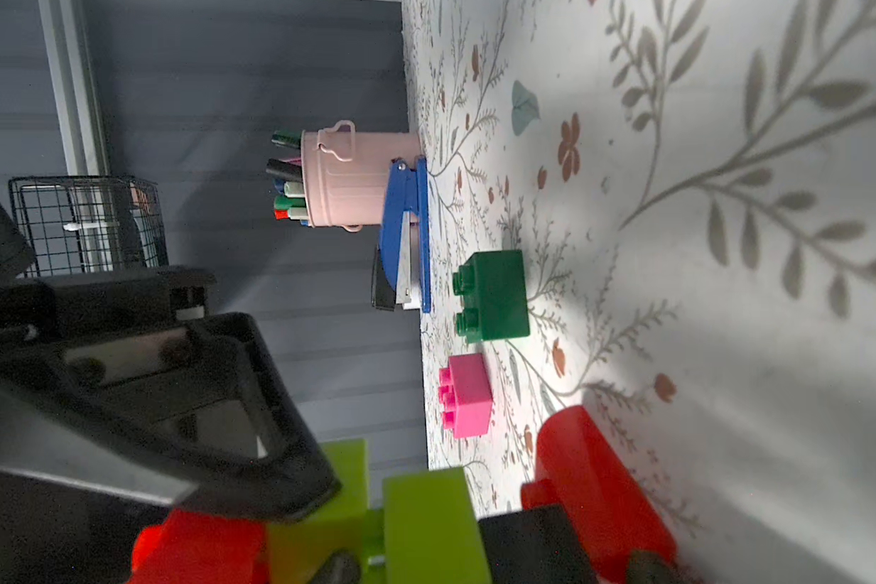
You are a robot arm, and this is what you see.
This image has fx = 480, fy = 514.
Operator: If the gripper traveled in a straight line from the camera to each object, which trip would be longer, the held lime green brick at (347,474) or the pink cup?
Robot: the pink cup
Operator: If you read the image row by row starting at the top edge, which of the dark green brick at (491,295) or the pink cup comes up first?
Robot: the pink cup
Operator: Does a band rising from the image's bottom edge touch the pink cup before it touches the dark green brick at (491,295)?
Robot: no
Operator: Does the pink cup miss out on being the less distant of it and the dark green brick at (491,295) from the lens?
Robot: yes
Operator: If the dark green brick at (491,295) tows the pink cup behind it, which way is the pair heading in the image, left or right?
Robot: right
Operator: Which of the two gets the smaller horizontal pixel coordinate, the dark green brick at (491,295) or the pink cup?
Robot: the pink cup
